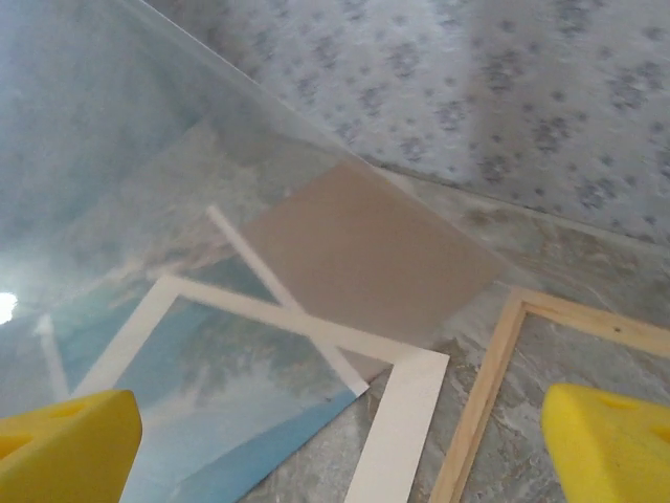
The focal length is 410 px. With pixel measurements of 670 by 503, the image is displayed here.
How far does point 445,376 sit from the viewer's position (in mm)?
400

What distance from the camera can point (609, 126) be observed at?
395mm

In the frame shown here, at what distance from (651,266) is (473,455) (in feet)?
0.898

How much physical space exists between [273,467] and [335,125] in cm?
47.4

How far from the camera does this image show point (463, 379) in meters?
0.395

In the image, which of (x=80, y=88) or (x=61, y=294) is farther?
(x=80, y=88)

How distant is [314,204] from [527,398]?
0.366m

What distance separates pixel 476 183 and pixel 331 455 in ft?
1.251

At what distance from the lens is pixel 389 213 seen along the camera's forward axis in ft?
1.810

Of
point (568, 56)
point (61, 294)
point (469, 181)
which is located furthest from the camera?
point (61, 294)

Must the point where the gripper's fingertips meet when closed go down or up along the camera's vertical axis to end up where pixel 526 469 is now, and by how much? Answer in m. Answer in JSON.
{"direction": "down", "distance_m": 0.146}

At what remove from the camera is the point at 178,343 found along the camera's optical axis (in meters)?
0.497

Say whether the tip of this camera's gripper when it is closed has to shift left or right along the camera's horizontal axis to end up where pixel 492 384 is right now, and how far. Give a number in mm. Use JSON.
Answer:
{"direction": "right", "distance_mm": 146}

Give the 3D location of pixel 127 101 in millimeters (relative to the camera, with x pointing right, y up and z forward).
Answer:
(-403, 290, 781)

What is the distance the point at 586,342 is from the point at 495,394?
105 mm

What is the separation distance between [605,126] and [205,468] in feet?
1.691

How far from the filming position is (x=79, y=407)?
0.082 meters

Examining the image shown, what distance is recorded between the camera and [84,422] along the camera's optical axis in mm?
76

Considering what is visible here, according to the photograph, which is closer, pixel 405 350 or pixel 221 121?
pixel 405 350

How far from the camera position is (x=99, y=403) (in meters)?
0.083

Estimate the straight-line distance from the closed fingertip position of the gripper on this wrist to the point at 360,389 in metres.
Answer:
0.334

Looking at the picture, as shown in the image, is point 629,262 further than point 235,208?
No

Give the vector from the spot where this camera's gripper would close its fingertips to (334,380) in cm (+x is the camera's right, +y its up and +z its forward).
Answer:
(-0.3, -9.8, 32.9)

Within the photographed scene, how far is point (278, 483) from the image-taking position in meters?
0.373

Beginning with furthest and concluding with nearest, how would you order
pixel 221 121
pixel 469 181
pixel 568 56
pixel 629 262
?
pixel 221 121
pixel 469 181
pixel 629 262
pixel 568 56

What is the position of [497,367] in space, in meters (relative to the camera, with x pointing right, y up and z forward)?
(0.154, -0.110, 0.389)

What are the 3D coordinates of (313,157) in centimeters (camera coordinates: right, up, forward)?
(-3.7, 15.4, 66.8)
